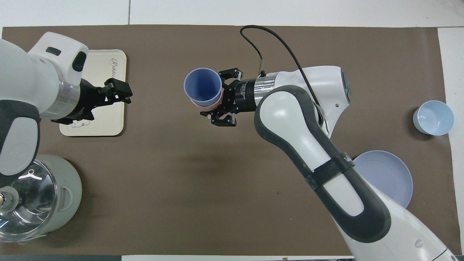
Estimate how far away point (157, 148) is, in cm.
85.1
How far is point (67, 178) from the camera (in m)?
0.75
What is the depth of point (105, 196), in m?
0.83
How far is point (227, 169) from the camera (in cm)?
84.4
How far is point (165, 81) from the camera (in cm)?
88.1
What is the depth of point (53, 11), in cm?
91.8
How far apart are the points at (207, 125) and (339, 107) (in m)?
0.49
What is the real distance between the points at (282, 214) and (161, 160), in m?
0.45
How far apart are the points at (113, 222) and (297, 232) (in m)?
0.61
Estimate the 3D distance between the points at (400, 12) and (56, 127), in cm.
129.5
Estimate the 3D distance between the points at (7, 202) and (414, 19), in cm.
141.8
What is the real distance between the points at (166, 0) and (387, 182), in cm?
100.8
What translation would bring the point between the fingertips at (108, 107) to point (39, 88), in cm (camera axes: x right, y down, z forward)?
4.2, 0.2, -25.6
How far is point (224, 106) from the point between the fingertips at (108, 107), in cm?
26.2
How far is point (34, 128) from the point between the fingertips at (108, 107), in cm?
26.3
